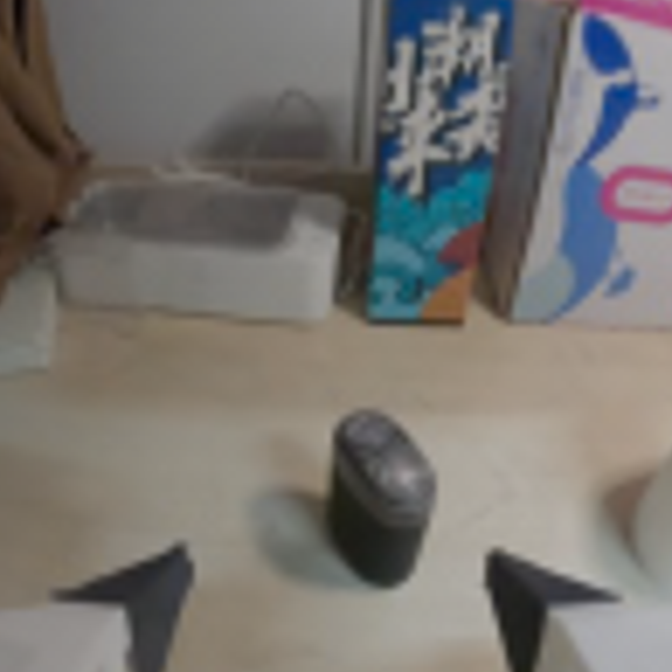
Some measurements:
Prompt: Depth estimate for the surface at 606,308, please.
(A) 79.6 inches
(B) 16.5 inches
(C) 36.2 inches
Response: B

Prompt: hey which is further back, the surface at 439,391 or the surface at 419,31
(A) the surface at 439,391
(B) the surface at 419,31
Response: A

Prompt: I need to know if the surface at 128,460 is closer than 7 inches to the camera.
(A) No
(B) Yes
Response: A

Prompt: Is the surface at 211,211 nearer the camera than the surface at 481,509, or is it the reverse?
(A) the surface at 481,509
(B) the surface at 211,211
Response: A

